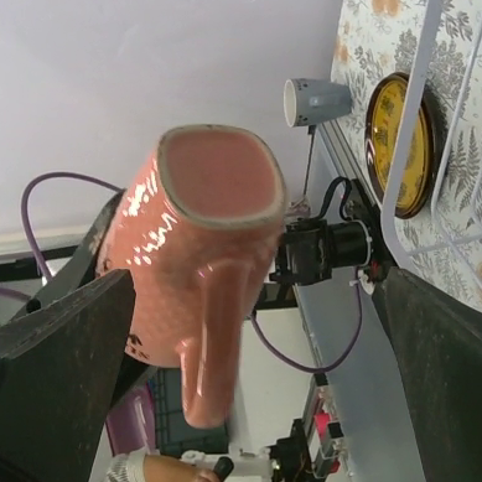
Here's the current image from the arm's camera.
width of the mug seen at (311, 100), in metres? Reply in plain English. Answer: The mug seen at (311, 100) is approximately 0.062 m in width.
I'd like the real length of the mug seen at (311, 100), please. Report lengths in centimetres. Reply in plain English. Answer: The length of the mug seen at (311, 100) is about 9.8 cm.
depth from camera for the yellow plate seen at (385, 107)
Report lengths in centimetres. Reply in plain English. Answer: The yellow plate seen at (385, 107) is at a depth of 56.3 cm.
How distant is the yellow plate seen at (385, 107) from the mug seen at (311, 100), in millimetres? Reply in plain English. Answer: The distance of the mug seen at (311, 100) from the yellow plate seen at (385, 107) is about 148 mm.
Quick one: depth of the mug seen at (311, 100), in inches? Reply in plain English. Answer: The mug seen at (311, 100) is at a depth of 27.0 in.
